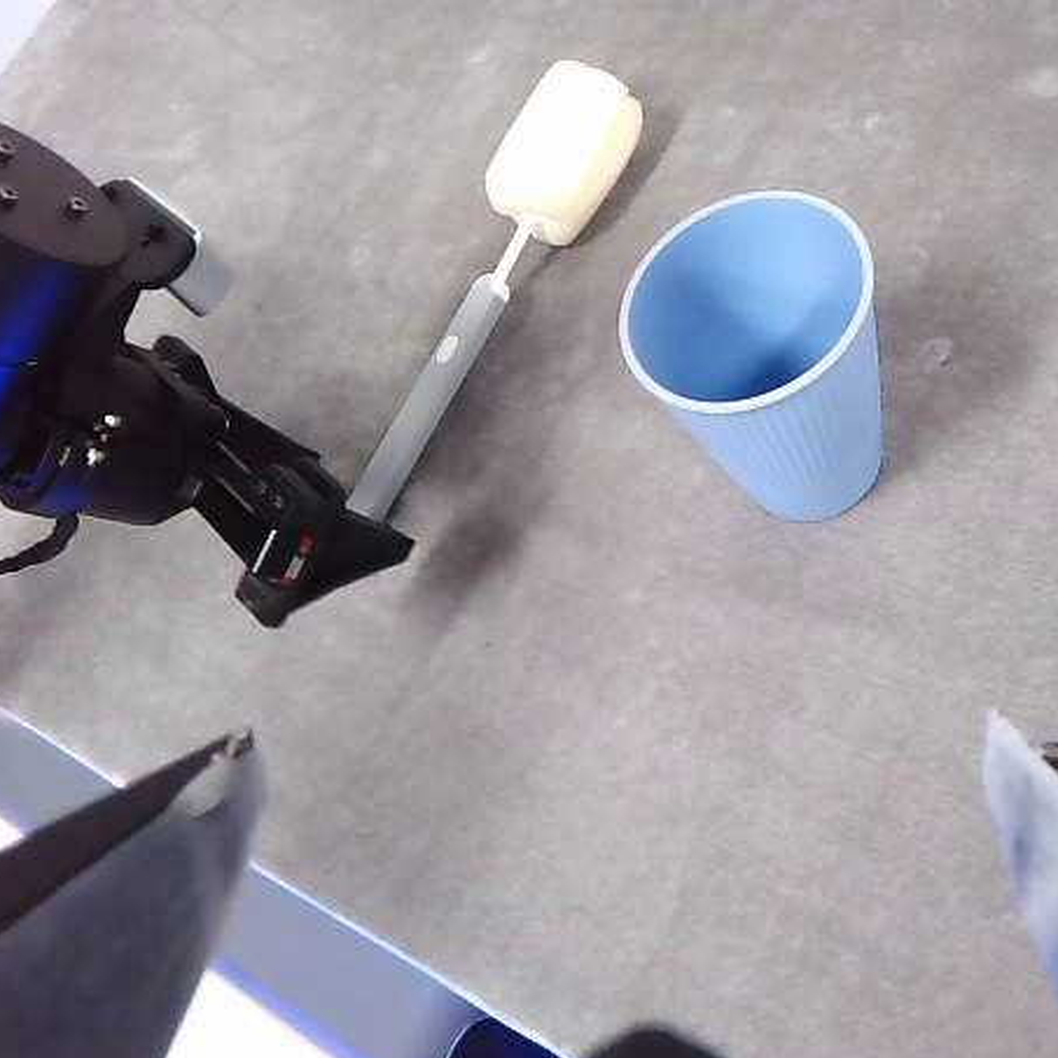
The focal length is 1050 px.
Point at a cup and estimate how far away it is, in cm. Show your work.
Pixel: (748, 314)
Edge pixels: (740, 195), (758, 501)
Span in pixels = sqrt((758 - 740)^2 + (501 - 195)^2) = 307 px
Real span ≈ 10.7 cm
Distance from the camera = focal length * real span / span in pixels = 1050 * 10.7 / 307 = 36.6 cm
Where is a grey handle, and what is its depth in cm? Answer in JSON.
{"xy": [479, 314], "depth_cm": 49.5}
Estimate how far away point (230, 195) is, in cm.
63.4
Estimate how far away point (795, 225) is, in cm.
34.7
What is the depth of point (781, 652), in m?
0.39
